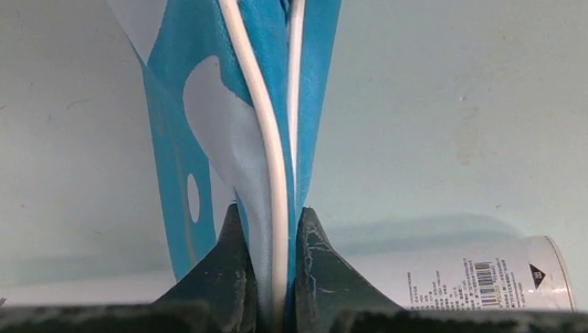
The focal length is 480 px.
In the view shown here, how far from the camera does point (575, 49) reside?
0.840 feet

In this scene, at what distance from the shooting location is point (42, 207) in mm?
360

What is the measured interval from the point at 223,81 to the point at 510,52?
8.80 inches

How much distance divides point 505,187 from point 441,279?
0.075 metres

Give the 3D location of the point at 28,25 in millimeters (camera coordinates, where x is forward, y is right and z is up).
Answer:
(329, -188, 99)

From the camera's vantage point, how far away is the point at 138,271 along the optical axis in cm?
35.3

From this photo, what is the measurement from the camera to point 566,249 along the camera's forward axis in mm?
281

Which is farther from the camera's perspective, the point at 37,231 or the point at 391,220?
the point at 37,231

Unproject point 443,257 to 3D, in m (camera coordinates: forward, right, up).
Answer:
(0.257, 0.081, -0.049)

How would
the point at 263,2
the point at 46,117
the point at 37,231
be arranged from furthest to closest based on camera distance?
1. the point at 37,231
2. the point at 46,117
3. the point at 263,2

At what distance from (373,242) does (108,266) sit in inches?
7.85

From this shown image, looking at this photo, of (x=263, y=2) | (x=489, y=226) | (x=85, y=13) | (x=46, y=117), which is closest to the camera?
(x=263, y=2)

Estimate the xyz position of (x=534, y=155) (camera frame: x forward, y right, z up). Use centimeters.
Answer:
(27.3, 13.8, 0.6)

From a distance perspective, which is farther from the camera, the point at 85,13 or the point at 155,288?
the point at 155,288

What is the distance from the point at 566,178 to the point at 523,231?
0.128 ft

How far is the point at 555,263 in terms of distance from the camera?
0.234m

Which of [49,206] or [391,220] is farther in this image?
[49,206]

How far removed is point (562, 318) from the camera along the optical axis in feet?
0.112

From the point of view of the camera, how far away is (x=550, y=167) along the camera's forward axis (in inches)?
10.72

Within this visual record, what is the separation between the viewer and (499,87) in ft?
0.883

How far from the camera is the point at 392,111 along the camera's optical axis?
285 mm

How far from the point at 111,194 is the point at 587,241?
0.312 metres

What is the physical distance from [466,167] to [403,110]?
0.166ft
